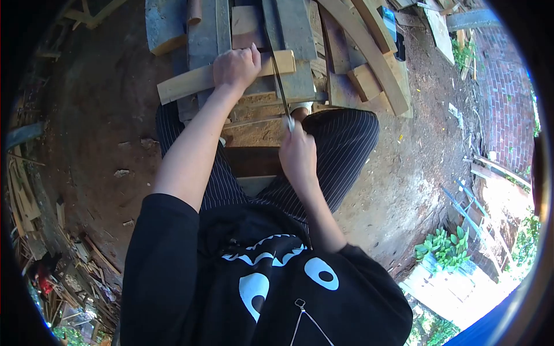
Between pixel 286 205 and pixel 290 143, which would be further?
pixel 286 205

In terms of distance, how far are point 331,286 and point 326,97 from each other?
0.400m

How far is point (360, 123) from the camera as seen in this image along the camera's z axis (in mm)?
381

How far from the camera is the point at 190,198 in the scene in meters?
0.181

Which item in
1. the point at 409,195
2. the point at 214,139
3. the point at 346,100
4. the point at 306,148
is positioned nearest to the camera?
the point at 214,139

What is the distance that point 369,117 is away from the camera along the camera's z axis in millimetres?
381

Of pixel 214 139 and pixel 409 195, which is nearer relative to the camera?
pixel 214 139

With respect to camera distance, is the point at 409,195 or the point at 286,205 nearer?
the point at 286,205

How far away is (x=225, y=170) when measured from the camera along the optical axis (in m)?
0.452

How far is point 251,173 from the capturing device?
607mm

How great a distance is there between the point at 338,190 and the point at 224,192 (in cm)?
28.6

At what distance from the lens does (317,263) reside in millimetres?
225

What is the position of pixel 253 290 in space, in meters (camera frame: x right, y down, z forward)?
(-0.021, 0.115, 0.153)

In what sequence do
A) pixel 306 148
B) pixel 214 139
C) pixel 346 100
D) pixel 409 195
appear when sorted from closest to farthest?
1. pixel 214 139
2. pixel 306 148
3. pixel 346 100
4. pixel 409 195

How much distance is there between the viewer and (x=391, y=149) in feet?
3.794

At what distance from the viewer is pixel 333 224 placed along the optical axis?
1.118ft

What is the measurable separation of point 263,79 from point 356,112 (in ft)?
0.793

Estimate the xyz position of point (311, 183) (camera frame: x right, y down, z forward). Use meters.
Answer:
(0.064, 0.010, 0.306)

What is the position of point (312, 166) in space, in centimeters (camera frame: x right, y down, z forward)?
(6.6, -1.9, 30.8)

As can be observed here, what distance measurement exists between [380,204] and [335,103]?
4.150 ft

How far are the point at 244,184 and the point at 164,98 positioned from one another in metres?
0.345

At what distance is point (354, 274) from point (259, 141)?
894 mm

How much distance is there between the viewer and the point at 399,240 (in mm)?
1580
